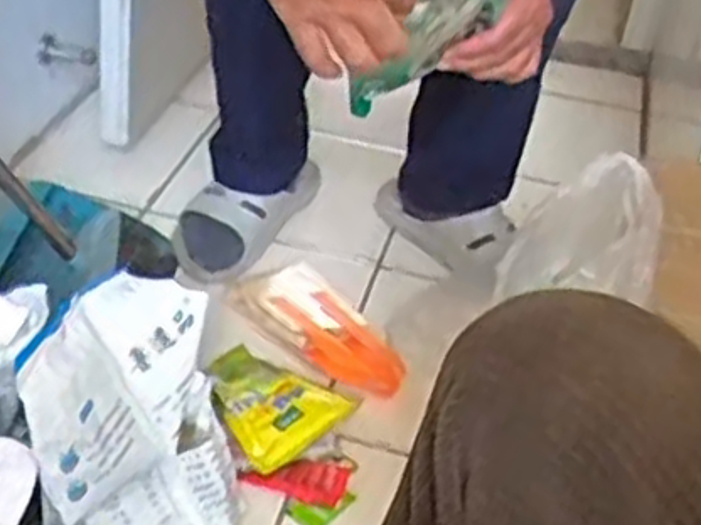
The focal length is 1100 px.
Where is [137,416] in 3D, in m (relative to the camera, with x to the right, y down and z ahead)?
(-0.169, 0.122, 0.862)

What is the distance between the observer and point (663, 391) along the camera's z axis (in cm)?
44.8

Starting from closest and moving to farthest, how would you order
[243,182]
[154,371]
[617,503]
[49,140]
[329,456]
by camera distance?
1. [617,503]
2. [154,371]
3. [329,456]
4. [243,182]
5. [49,140]

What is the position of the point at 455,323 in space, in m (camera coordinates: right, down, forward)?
(0.109, 0.064, 1.168)

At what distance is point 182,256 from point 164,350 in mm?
434

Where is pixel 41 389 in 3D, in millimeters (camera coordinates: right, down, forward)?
(-217, 90, 758)

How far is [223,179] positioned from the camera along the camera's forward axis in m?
1.312

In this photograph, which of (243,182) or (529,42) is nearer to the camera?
(529,42)

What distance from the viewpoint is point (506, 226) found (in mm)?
1355

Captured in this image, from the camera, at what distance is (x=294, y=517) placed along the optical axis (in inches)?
40.05

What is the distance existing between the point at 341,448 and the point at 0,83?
0.733m

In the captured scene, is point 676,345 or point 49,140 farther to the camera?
point 49,140

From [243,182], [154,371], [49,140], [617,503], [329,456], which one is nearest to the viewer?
[617,503]

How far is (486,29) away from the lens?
3.037 ft

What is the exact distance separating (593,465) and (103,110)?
1.098 meters

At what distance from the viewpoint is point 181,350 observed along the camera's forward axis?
886 millimetres

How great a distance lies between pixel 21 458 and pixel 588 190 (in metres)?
0.601

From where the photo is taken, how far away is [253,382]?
1.101 m

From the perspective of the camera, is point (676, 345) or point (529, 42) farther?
point (529, 42)

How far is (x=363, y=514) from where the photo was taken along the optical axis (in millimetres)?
1024

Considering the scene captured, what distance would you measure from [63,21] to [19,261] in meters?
0.374

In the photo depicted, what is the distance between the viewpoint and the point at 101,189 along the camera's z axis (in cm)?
154.9

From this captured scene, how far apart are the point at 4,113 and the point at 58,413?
82.4cm
